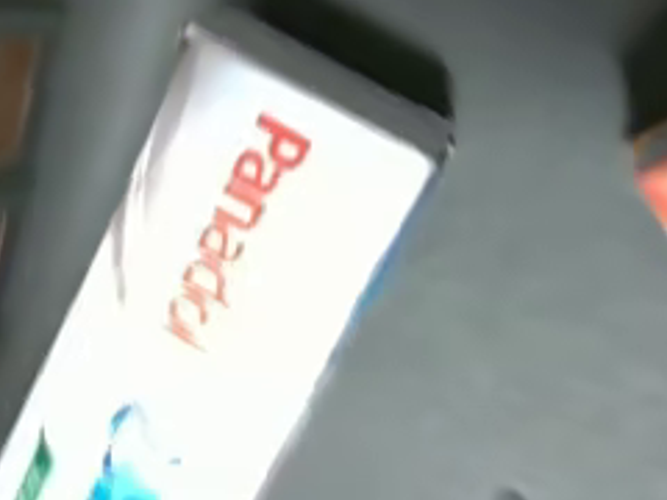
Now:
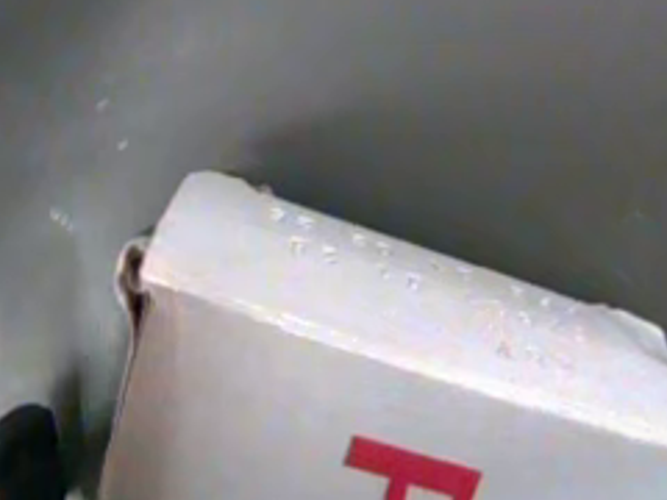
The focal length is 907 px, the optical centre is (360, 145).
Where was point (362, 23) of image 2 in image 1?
out of view
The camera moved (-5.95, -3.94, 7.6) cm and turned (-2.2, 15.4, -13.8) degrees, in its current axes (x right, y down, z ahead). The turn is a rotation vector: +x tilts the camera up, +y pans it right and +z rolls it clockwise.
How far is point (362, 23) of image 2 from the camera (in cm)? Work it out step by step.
Same point in image 1: out of view, so can't triangulate
Estimated depth ≈ 8.9 cm
